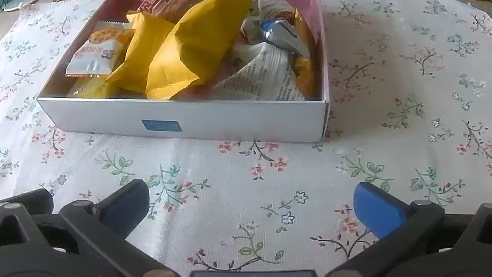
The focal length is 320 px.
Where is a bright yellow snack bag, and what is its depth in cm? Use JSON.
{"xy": [190, 56], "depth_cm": 21.4}
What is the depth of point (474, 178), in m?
0.214
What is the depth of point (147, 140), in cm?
26.0
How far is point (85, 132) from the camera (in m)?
0.272
